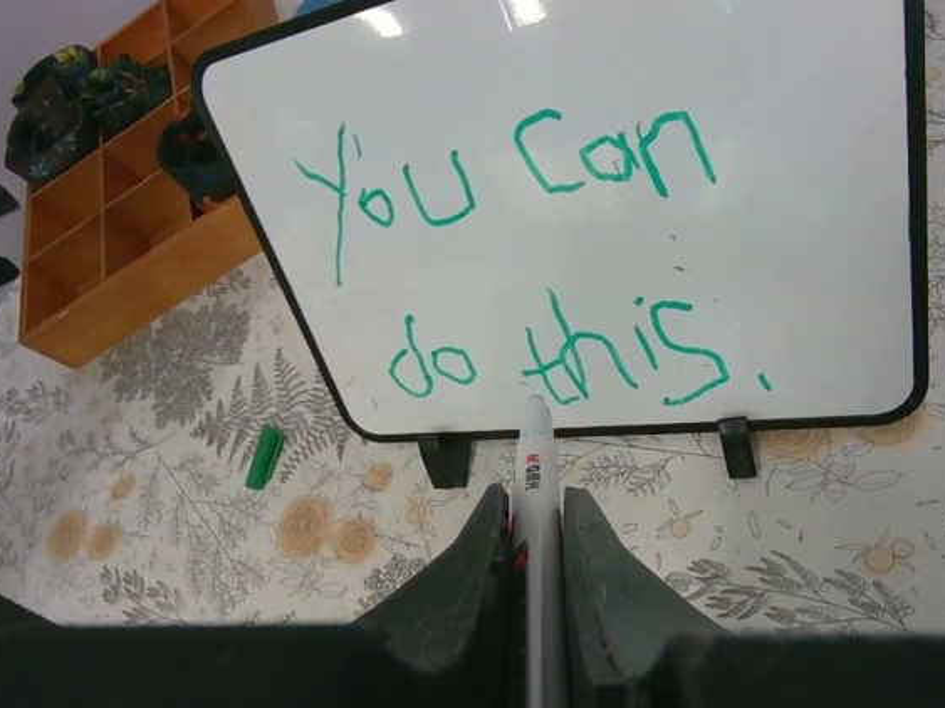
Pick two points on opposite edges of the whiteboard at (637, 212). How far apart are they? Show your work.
True size ≈ 29.7 cm
Edge pixels: (254, 223), (922, 204)
Size in the image = √((922 - 254)² + (223 - 204)²) = 668 px
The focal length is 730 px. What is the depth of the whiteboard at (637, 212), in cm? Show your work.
Distance = focal length × true size / size in the image = 730 × 29.7 / 668 = 32.5 cm
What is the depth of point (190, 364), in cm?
54.1
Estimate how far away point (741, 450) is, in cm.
32.8
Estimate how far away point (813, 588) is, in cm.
32.0
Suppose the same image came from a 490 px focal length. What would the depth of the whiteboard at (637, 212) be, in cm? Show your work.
Distance = focal length × true size / size in the image = 490 × 29.7 / 668 = 21.8 cm
